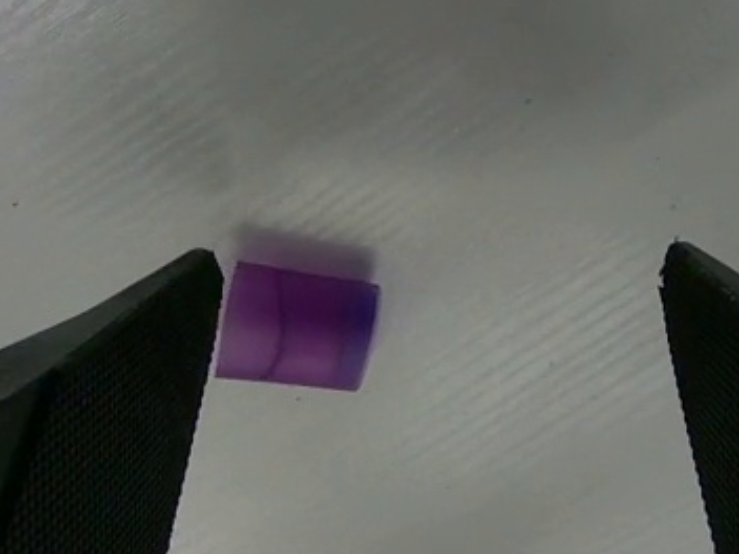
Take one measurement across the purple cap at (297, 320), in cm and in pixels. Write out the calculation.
Real size ~ 2.4 cm
Edge pixels: (287, 383), (305, 274)
Size in the image = sqrt((305 - 287)**2 + (383 - 274)**2) = 110 px
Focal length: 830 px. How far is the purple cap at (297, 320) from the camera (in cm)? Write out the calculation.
Depth = focal length * real size / size in the image = 830 * 2.4 / 110 = 18.1 cm
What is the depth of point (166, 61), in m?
0.155
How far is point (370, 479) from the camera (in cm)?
20.7
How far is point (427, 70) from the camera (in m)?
0.163
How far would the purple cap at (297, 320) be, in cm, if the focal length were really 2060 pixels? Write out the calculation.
Depth = focal length * real size / size in the image = 2060 * 2.4 / 110 = 44.9 cm
